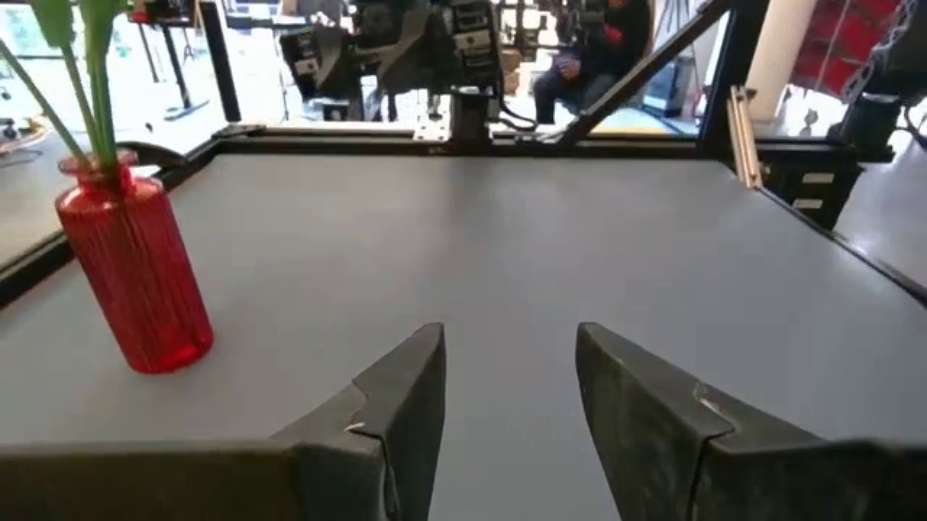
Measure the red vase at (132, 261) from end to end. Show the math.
True size ≈ 12.4 cm
Opposite edges: (102, 176), (172, 369)
Size in pixels = √((172 − 102)² + (369 − 176)²) = 205 px
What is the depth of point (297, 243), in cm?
44.8
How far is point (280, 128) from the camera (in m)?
0.73
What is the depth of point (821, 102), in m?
3.80
